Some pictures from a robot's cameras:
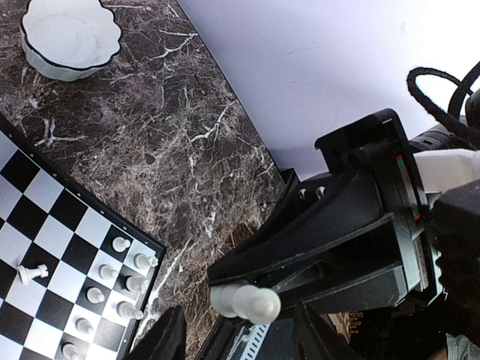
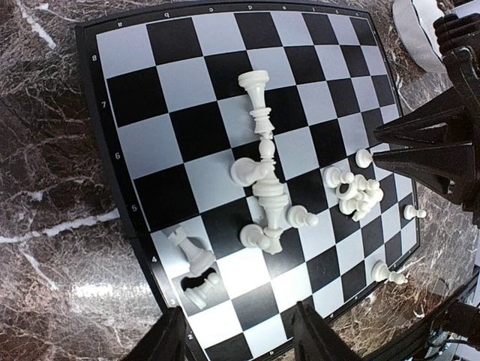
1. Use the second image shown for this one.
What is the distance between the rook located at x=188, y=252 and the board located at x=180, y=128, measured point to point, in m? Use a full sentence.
A straight line from the rook located at x=188, y=252 to the board located at x=180, y=128 would be 0.073 meters long.
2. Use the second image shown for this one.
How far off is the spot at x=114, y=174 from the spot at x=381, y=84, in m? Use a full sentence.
From the spot at x=381, y=84 to the spot at x=114, y=174 it is 0.245 meters.
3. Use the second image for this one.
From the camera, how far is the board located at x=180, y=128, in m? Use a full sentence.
Relative to the camera, the board located at x=180, y=128 sits at a depth of 0.150 meters.
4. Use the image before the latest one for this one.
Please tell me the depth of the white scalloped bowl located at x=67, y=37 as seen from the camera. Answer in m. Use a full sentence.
Seen from the camera, the white scalloped bowl located at x=67, y=37 lies at a depth of 0.254 meters.
